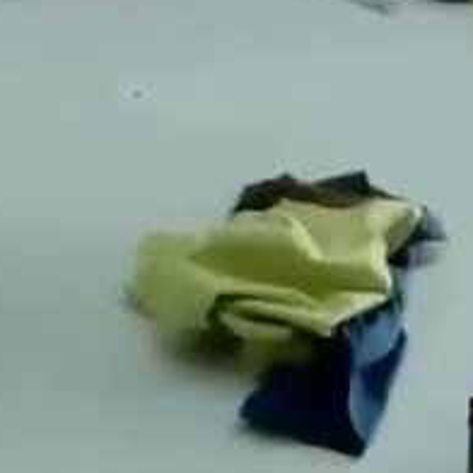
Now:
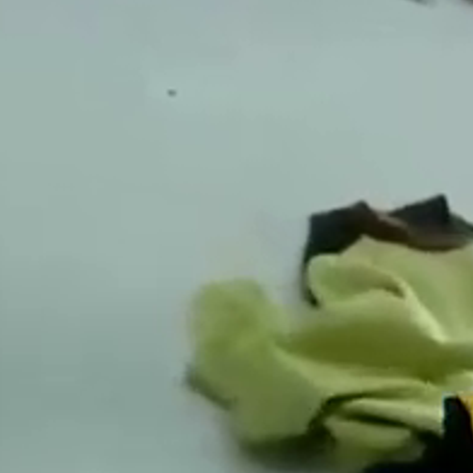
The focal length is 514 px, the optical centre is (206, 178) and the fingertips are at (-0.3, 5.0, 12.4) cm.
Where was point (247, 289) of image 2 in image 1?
[180, 237]
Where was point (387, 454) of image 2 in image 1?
[277, 351]
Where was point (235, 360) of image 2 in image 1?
[160, 281]
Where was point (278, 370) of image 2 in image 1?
[189, 284]
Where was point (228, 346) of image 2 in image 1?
[156, 272]
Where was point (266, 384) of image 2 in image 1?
[181, 295]
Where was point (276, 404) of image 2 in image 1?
[187, 308]
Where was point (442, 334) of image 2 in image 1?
[318, 254]
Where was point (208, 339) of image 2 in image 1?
[143, 269]
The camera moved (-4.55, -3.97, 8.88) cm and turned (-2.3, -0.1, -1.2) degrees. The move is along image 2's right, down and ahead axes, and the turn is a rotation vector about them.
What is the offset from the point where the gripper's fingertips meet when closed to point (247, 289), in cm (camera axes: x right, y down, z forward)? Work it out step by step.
Same point in image 1: (180, 237)
Lens distortion: small
Without the rotation = (180, 237) rotated by (2.3, 0.1, 1.2) degrees = (180, 216)
Shift in y = 216 - 289 = -73 px
Pixels from centre = 216 - 178 = 38 px
Depth = (focal length * move down - pixels from centre * move ahead) / shift = (514 * (-3.97) - 38 * 8.88) / (-73) = (-2040.58 - 337.44) / (-73) = -2378.02 / (-73) = 32.6 cm
Right of the camera ~ 2.6 cm
Down from the camera ~ 7.2 cm
Offset = (right, down, depth) - fingertips = (2.6, 7.2, 32.6) - (-0.3, 5.0, 12.4) = (2.9, 2.2, 20.2) cm
Would closing now pinch that exact spot? no
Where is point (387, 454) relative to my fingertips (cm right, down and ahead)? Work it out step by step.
Same point in image 1: (277, 351)
Lens distortion: too large to triangulate
Depth ~ 21.5 cm
Right of the camera ~ 8.9 cm
Down from the camera ~ 13.6 cm
Offset = (right, down, depth) - fingertips = (8.9, 13.6, 21.5) - (-0.3, 5.0, 12.4) = (9.2, 8.6, 9.1) cm
Would closing now pinch that exact spot? no
